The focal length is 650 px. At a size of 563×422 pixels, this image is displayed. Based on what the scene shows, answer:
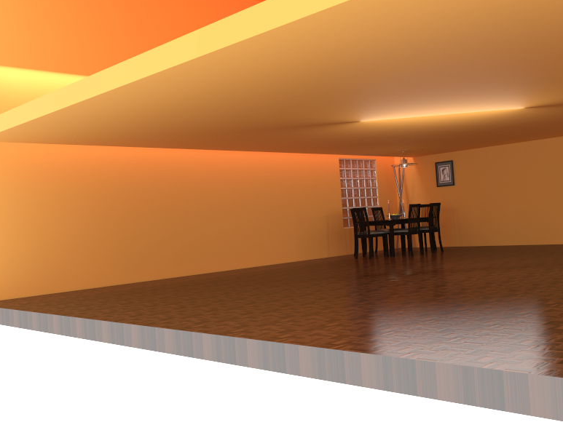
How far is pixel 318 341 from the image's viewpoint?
3517mm

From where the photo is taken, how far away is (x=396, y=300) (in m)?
4.95

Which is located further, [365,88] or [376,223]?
[376,223]

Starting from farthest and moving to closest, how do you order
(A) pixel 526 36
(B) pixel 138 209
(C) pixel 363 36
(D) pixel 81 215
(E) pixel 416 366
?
(B) pixel 138 209 > (D) pixel 81 215 > (A) pixel 526 36 > (C) pixel 363 36 > (E) pixel 416 366

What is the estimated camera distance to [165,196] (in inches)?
347

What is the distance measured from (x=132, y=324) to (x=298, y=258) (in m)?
6.08

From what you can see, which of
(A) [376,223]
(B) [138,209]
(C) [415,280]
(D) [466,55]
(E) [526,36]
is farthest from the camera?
(A) [376,223]

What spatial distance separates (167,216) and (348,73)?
4.70 m

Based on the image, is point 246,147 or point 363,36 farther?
point 246,147

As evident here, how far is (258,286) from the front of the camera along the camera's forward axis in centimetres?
682

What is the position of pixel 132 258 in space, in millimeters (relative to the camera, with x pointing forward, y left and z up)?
(8391, 1934, -621)

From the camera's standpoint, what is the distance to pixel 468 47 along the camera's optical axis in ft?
13.8

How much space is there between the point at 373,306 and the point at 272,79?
5.98ft

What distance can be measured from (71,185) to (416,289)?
14.6 feet

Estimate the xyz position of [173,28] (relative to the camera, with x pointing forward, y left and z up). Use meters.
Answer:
(9.07, 1.52, 2.57)

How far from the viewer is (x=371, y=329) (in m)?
3.79

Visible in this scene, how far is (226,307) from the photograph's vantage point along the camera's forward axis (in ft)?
17.2

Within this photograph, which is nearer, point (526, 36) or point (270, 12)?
point (270, 12)

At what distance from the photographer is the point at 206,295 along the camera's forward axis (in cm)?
630

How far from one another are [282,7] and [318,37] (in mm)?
363

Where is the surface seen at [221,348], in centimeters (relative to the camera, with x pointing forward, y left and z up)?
(393, 37, -84)

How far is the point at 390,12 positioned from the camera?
336 centimetres

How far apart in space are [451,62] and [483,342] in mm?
2208
